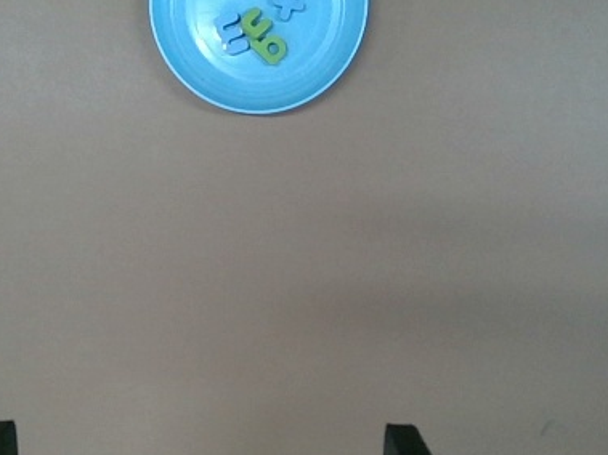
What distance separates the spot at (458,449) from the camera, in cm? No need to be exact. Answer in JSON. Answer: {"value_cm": 68}
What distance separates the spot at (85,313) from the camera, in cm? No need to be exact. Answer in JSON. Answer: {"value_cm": 62}
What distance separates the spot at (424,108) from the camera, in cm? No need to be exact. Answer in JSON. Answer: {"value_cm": 62}
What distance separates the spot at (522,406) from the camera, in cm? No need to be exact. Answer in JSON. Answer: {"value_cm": 67}
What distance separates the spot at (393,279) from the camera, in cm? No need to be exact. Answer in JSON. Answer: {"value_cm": 64}
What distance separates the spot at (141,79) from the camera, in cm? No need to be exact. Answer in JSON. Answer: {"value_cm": 59}
